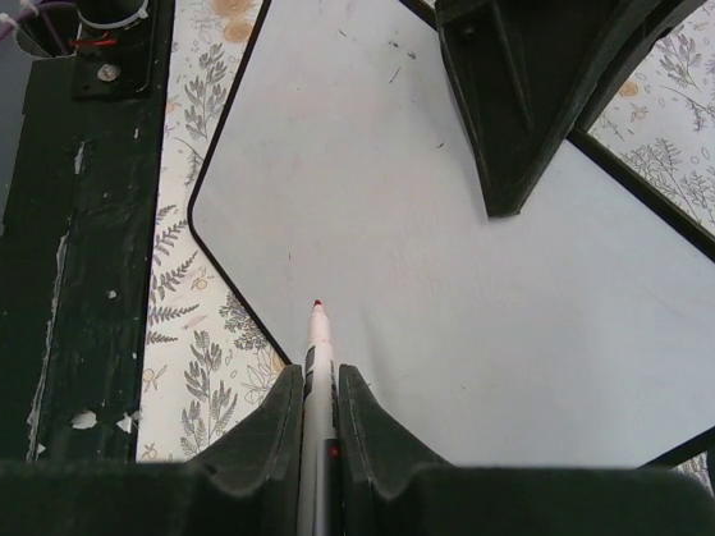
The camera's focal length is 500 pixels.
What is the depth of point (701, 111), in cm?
39.7
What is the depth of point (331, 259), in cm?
28.3
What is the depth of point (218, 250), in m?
0.356
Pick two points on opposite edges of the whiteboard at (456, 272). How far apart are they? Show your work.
Real size ≈ 28.5 cm
Edge pixels: (238, 91), (669, 449)
Apparent size = √((669 - 238)² + (449 - 91)²) = 560 px
